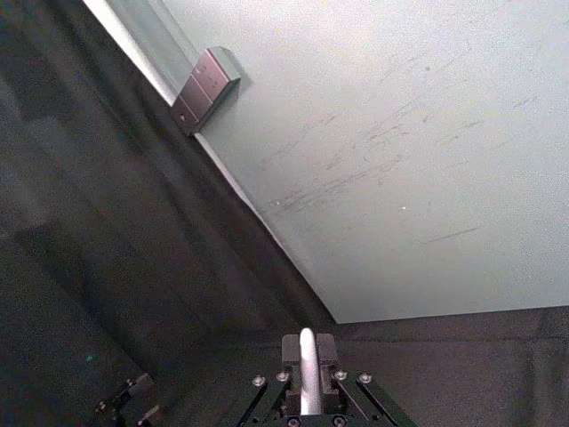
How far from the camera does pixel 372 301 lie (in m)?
0.933

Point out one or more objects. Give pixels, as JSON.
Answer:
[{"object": "white handle", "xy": [307, 373]}]

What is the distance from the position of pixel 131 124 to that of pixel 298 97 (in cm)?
48.9

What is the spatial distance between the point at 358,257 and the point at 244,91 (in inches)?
19.25

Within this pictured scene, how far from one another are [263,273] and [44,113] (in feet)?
2.308

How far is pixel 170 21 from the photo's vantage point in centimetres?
83.0

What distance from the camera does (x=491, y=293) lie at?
71.4 cm

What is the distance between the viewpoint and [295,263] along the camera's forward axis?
3.411ft

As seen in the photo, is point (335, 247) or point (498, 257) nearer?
point (498, 257)

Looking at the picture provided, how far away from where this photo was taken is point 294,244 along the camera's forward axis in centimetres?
100.5

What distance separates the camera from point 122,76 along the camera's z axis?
3.093ft

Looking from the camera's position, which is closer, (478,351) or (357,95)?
(478,351)

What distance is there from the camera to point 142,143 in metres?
0.954

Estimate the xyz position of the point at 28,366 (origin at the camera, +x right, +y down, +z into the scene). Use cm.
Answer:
(-56.6, 33.8, 76.6)

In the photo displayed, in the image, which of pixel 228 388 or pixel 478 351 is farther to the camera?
pixel 228 388

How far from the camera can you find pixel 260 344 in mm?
672

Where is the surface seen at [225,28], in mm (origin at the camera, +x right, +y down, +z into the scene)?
(-127, -402, 753)

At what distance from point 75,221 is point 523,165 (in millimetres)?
964
